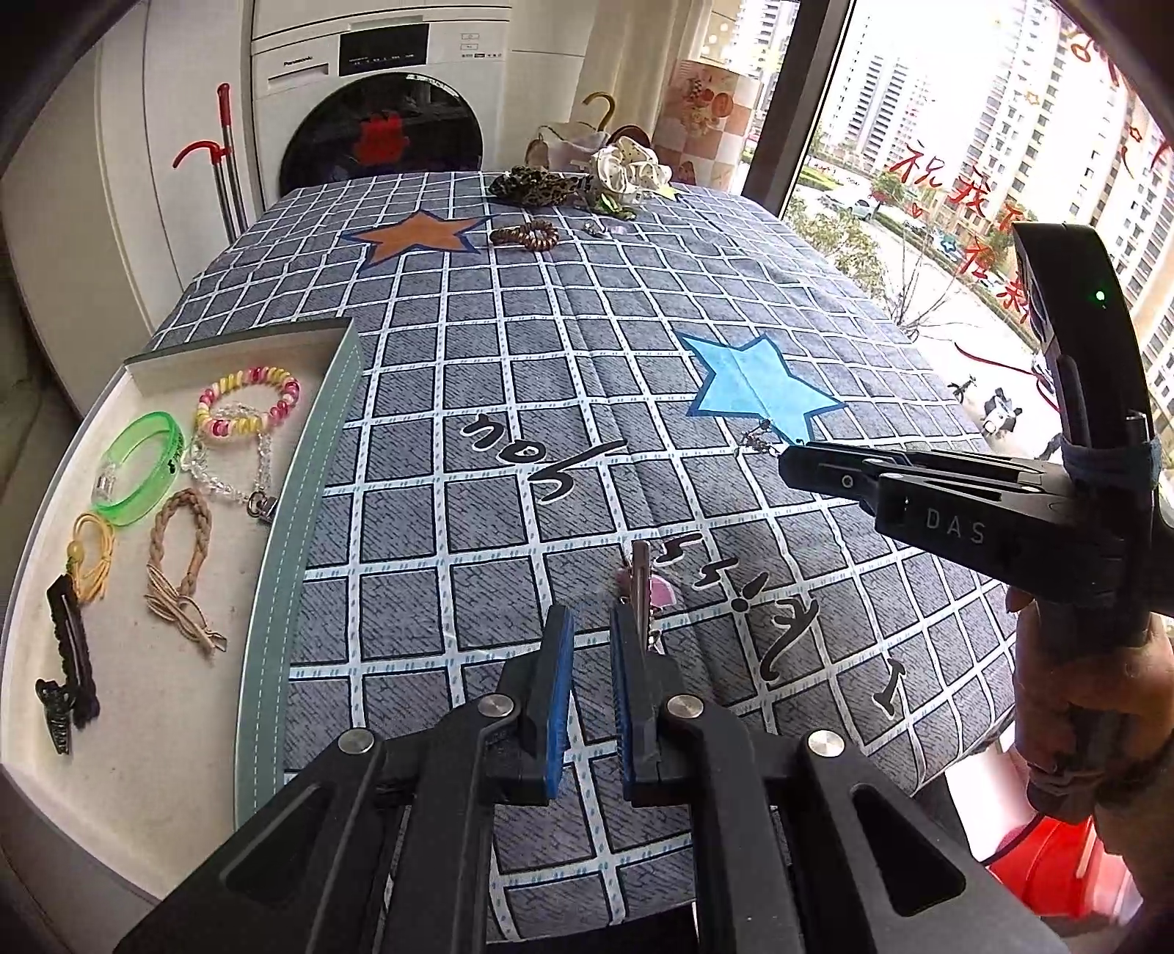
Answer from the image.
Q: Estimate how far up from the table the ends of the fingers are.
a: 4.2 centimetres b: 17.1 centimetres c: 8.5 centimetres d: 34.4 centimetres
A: a
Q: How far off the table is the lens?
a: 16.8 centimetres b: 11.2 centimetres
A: a
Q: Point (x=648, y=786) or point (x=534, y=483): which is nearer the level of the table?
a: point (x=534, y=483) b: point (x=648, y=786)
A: a
